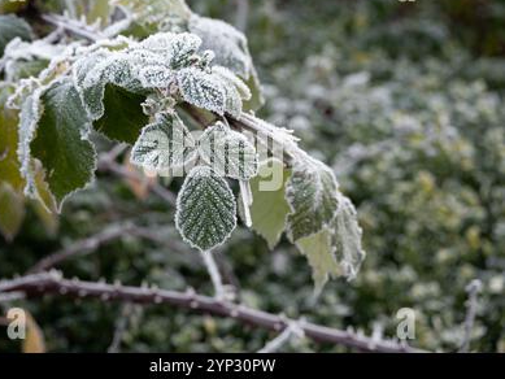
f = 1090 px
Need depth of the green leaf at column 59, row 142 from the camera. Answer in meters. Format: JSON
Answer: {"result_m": 0.563}
